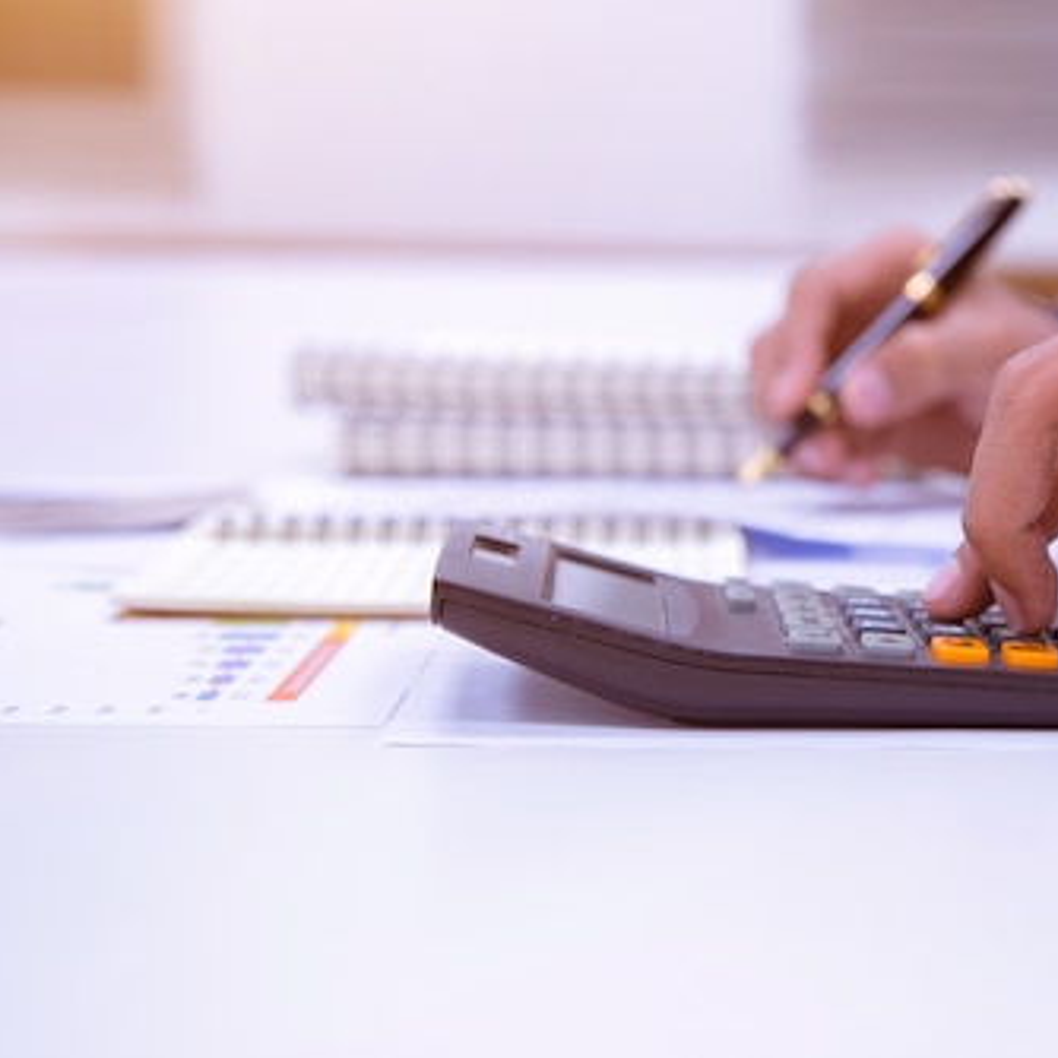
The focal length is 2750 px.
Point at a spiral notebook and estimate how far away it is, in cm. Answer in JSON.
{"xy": [381, 562], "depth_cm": 63.3}
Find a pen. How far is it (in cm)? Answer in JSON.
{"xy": [901, 315], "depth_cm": 83.5}
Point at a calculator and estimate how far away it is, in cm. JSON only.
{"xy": [780, 647], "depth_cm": 51.8}
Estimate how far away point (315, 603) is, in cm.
59.2
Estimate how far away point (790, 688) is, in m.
0.512
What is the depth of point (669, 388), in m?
0.868
